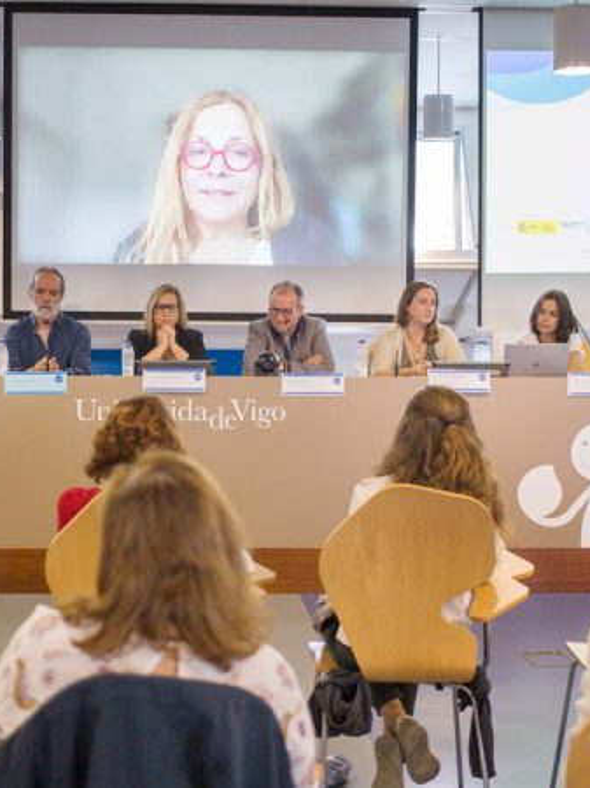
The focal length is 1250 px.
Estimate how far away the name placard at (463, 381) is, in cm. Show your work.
Edge pixels: (427, 381), (491, 382)
Actual size ≈ 27.8 cm
Apparent size = √((491 - 427)² + (382 - 381)²) = 64 px
Depth = focal length · actual size / apparent size = 1250 · 27.8 / 64 = 543.0 cm
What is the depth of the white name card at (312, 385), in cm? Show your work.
Edge pixels: (280, 384), (345, 384)
Actual size ≈ 28.2 cm
Apparent size = 345 - 280 = 65 px
Depth = focal length · actual size / apparent size = 1250 · 28.2 / 65 = 542.3 cm
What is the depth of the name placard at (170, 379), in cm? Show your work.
Edge pixels: (141, 378), (207, 379)
Actual size ≈ 28.8 cm
Apparent size = √((207 - 141)² + (379 - 378)²) = 66 px
Depth = focal length · actual size / apparent size = 1250 · 28.8 / 66 = 545.5 cm
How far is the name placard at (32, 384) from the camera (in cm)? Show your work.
Edge pixels: (2, 383), (68, 383)
Actual size ≈ 28.3 cm
Apparent size = 68 - 2 = 66 px
Depth = focal length · actual size / apparent size = 1250 · 28.3 / 66 = 536.0 cm
